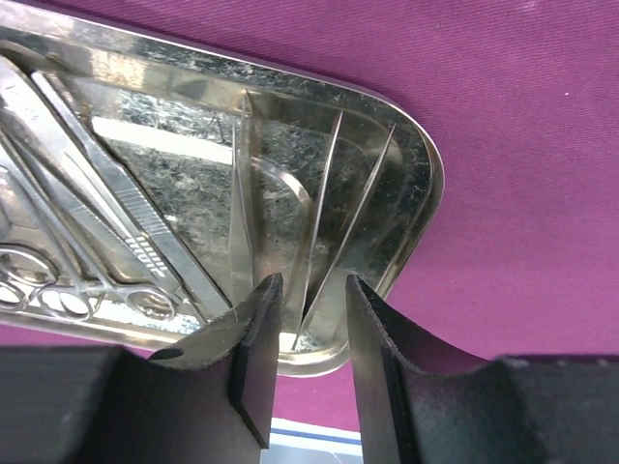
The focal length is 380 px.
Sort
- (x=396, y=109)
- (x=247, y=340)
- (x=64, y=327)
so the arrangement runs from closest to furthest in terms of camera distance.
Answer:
(x=247, y=340) → (x=396, y=109) → (x=64, y=327)

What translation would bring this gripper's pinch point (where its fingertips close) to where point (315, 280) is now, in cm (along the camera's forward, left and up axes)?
(1.4, -0.1, 0.0)

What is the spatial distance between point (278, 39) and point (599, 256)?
0.465 ft

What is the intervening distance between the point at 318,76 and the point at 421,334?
0.07 meters

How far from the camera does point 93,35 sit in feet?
0.33

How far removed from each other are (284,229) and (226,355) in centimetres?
8.0

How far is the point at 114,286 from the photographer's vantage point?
0.579 feet

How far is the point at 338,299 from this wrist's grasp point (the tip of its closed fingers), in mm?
26

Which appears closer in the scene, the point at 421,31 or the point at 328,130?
the point at 421,31

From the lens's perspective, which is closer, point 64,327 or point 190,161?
point 190,161

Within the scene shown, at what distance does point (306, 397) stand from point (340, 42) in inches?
8.67

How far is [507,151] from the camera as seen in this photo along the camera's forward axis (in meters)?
0.12

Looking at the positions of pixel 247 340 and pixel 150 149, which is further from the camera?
pixel 150 149

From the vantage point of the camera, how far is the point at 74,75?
11.1 centimetres

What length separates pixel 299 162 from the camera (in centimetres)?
12.6

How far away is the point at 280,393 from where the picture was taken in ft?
0.82

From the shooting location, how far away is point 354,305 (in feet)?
0.39

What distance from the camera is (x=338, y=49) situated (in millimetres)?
101

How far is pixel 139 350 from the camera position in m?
0.21

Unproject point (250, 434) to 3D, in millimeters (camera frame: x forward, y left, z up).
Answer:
(80, 14, -42)

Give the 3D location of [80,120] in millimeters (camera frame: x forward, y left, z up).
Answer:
(121, 76, 38)

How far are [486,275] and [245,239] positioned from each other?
10.1 centimetres

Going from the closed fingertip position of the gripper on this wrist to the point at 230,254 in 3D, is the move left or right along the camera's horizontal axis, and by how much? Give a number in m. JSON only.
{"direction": "left", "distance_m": 0.035}

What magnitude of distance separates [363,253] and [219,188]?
6.0 cm

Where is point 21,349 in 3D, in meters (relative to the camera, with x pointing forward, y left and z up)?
(0.034, 0.027, -0.010)

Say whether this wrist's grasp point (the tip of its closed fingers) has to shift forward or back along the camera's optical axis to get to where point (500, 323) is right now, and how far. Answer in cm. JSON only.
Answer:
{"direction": "forward", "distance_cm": 3.2}

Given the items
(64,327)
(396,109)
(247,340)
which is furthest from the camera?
(64,327)
